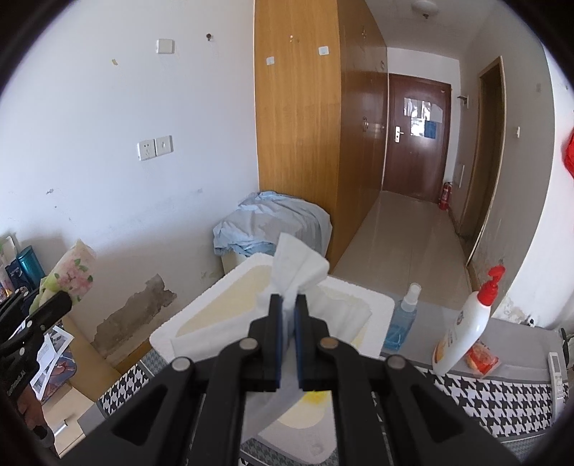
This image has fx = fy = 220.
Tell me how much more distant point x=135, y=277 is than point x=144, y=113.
around 194 mm
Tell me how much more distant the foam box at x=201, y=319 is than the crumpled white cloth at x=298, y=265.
around 63 mm
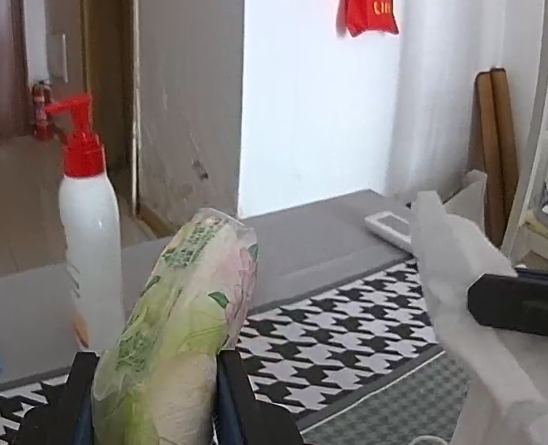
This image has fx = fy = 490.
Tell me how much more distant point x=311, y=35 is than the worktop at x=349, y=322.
around 1026 mm
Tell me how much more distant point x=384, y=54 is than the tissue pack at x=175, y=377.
around 1576 mm
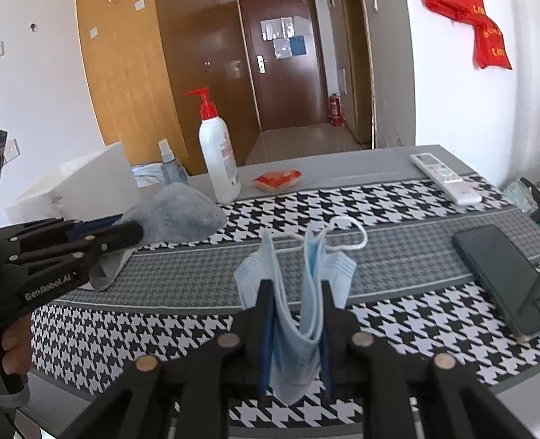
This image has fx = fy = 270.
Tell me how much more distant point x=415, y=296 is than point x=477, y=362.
around 78 mm
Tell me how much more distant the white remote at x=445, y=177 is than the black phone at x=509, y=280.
around 172 mm
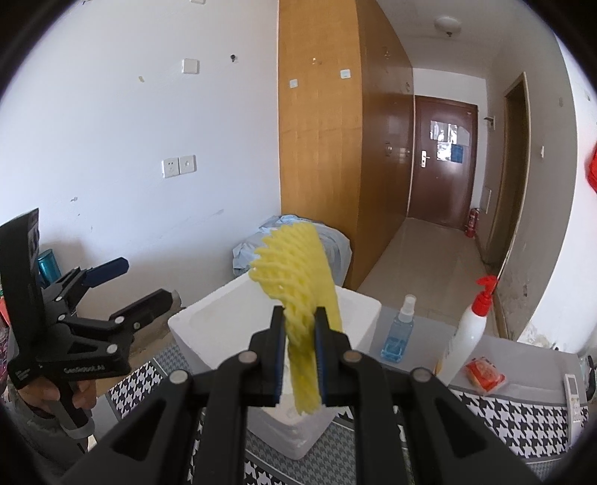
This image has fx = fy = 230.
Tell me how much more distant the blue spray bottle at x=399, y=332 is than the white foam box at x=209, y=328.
around 75 mm
